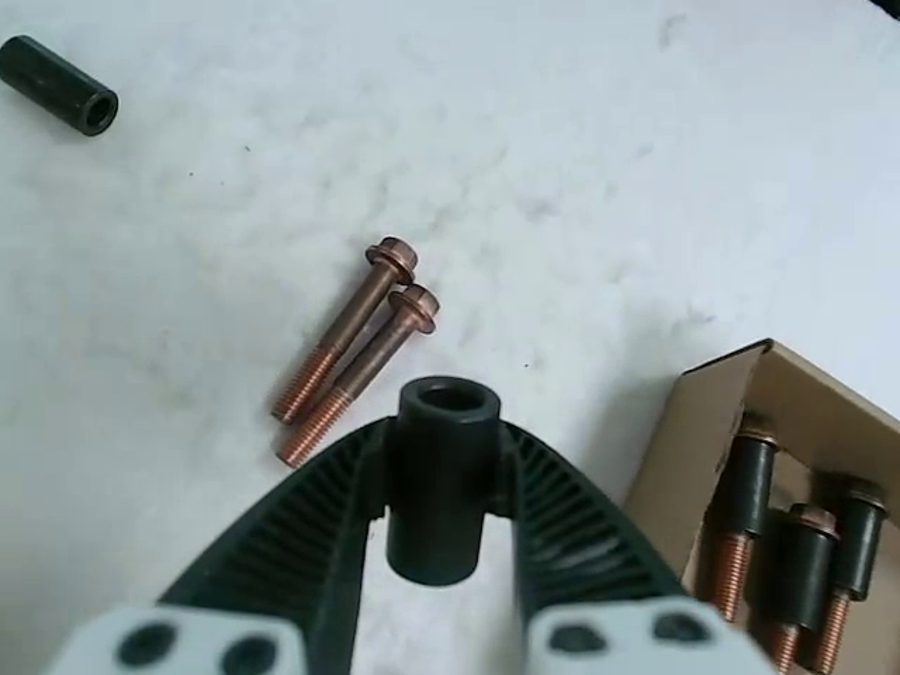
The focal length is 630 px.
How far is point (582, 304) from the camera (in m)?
0.26
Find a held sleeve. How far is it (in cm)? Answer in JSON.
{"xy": [449, 485], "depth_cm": 12.0}
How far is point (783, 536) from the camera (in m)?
0.24
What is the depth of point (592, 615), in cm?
7.7
